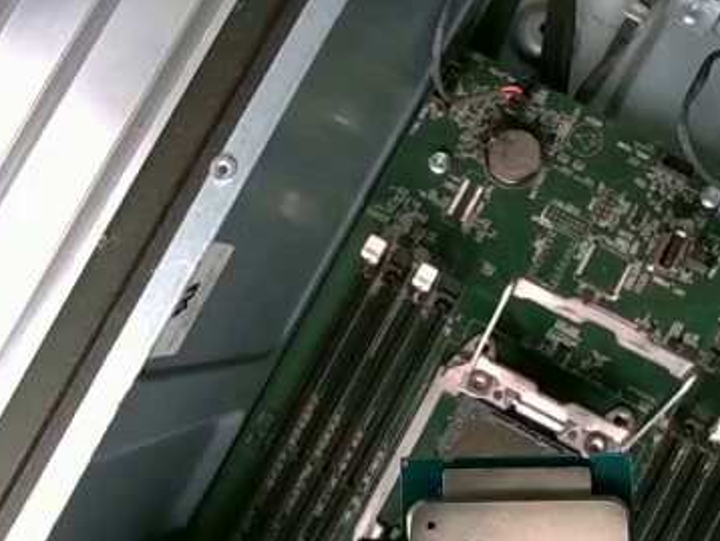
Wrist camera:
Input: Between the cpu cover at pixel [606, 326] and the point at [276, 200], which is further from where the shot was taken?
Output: cpu cover at pixel [606, 326]
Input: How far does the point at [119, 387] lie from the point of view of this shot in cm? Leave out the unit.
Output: 15.4
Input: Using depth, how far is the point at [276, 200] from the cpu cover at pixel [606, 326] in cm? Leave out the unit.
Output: 13.7
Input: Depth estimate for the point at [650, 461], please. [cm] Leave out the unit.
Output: 27.6
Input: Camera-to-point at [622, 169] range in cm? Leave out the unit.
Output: 28.4
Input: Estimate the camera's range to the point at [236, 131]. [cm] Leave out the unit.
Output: 15.3
